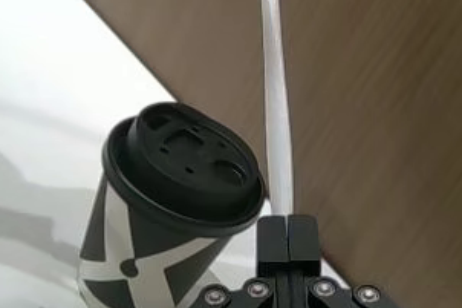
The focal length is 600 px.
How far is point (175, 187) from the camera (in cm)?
28.8
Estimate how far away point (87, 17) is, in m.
0.645
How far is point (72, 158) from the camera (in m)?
0.437
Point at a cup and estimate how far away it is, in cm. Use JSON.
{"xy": [181, 187], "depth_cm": 28.8}
